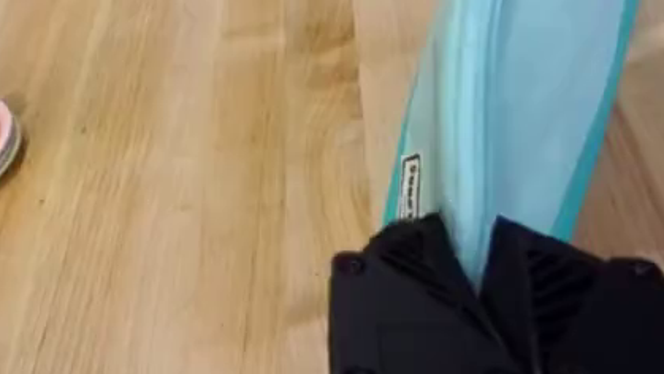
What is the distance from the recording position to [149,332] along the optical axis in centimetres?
27.8

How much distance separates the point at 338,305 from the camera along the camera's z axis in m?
0.13

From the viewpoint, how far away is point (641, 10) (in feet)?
1.13

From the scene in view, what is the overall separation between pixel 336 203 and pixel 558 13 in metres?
0.15

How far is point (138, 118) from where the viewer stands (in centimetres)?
36.1

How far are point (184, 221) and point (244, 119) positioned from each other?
74mm

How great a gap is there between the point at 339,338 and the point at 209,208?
8.19 inches

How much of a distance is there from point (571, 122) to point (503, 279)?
0.243 feet

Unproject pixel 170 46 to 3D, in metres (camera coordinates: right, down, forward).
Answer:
(-0.111, -0.096, 0.395)

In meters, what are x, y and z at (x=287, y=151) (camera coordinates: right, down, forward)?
(-0.025, -0.020, 0.327)

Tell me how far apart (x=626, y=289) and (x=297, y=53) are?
0.908 feet

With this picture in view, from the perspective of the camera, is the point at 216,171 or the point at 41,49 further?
the point at 41,49

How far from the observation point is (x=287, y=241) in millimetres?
294

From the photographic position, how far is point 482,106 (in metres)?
0.17

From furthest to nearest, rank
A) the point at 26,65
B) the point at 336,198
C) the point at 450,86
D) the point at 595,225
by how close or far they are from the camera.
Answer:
the point at 26,65, the point at 336,198, the point at 595,225, the point at 450,86

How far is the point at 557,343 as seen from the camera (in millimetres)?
116

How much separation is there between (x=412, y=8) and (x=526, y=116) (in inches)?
8.38

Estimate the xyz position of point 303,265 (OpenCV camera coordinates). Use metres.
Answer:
(-0.014, 0.039, 0.285)

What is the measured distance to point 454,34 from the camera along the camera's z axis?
0.571 ft

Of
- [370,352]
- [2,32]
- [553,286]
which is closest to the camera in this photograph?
[370,352]

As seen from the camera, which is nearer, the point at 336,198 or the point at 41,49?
the point at 336,198

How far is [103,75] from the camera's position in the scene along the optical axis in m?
0.39

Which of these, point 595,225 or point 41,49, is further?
point 41,49
